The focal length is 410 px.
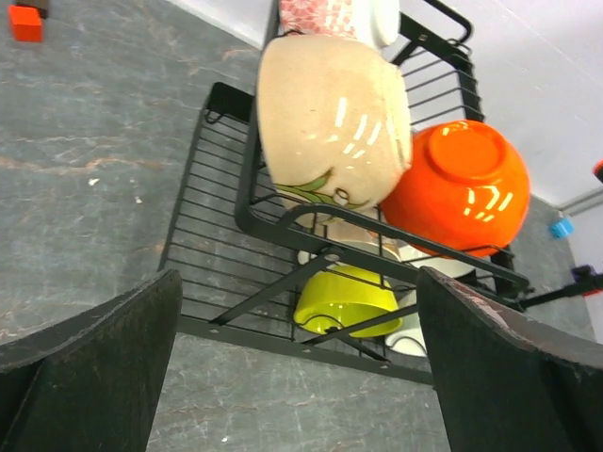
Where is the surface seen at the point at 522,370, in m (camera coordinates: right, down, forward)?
(0.042, 0.028, 0.077)

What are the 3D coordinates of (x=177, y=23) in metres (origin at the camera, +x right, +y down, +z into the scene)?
(-0.175, -0.286, 0.571)

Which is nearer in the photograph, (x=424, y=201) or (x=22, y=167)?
(x=424, y=201)

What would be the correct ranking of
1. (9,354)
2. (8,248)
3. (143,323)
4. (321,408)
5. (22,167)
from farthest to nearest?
(321,408) > (22,167) > (8,248) > (143,323) > (9,354)

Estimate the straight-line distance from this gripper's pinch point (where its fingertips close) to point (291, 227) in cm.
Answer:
6.1

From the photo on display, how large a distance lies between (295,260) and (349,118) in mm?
308

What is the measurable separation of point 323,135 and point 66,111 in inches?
14.15

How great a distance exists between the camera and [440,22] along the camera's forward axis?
1.986ft

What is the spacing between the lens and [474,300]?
0.107m

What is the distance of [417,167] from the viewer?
286 mm

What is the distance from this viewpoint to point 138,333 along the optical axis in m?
0.109

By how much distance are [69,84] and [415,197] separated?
40.0 centimetres

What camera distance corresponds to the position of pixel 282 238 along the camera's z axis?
0.211 metres

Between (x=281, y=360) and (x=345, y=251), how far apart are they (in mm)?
261

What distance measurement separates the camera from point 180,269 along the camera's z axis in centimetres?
42.6

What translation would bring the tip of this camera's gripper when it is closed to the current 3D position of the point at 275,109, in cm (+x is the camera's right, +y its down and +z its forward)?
(-1.1, -7.8, 5.6)

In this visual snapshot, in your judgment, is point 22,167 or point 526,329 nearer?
point 526,329

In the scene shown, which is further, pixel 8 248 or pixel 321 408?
pixel 321 408

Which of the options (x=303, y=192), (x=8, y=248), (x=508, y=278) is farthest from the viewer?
(x=8, y=248)

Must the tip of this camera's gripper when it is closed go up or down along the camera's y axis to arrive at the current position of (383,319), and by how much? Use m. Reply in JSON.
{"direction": "down", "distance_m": 0.053}

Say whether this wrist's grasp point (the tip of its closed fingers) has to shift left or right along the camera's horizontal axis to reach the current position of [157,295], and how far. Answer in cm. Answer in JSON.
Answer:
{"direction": "left", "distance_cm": 4.2}

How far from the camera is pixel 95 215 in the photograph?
406mm

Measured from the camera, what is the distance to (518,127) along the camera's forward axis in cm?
76.6

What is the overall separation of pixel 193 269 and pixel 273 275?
0.313 ft

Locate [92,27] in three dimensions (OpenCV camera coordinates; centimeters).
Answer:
(-25.6, -24.3, 49.6)

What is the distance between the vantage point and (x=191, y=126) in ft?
1.674
